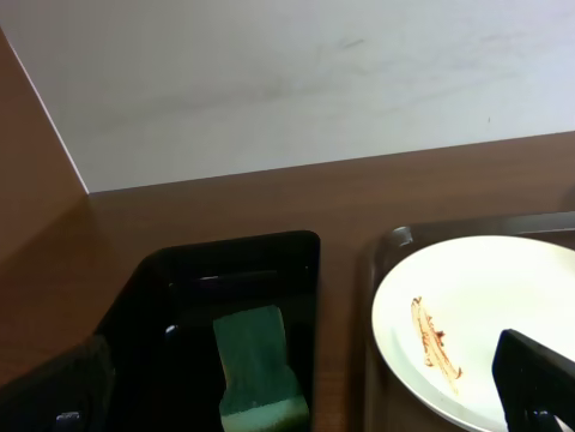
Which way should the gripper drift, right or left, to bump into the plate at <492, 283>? Right.
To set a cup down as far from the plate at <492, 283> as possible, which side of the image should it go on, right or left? Left.
